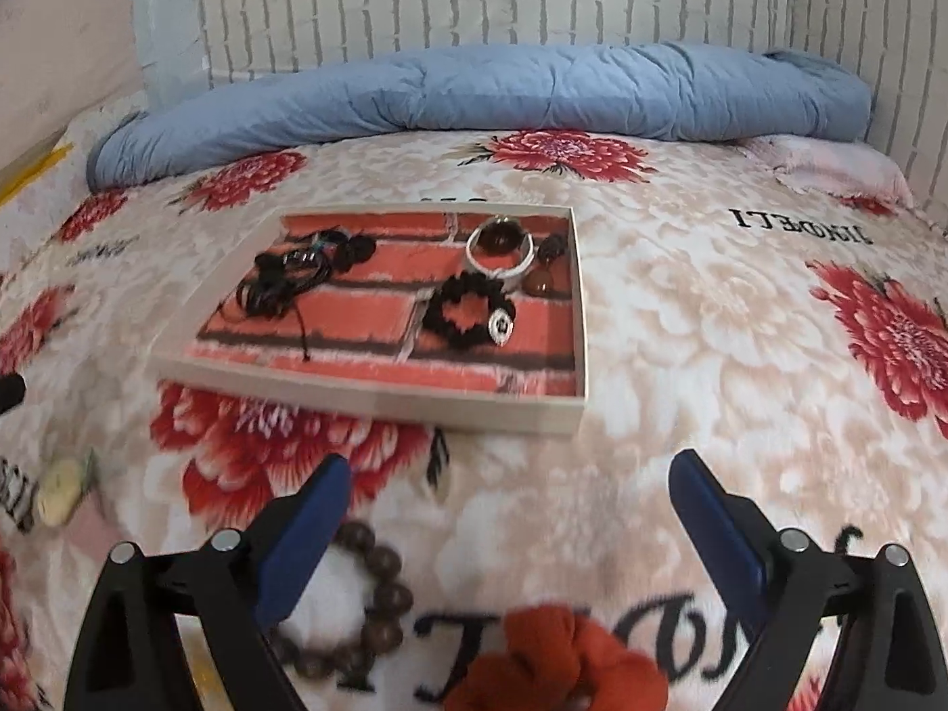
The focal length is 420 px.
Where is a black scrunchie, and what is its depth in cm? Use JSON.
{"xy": [497, 332], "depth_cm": 29.0}
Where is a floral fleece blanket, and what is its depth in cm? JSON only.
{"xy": [846, 374], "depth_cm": 26.1}
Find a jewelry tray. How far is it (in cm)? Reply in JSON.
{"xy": [373, 362], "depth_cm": 28.0}
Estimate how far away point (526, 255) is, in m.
0.35
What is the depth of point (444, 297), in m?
0.30
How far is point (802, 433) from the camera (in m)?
0.22
